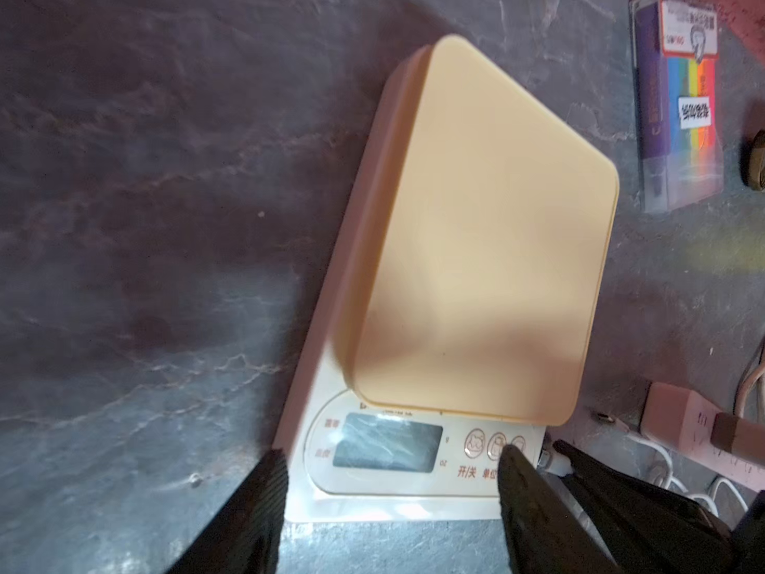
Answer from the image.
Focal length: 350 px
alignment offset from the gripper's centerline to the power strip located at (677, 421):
Right 20.8 centimeters, then down 12.1 centimeters.
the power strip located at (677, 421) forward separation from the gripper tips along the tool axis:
11.7 centimeters.
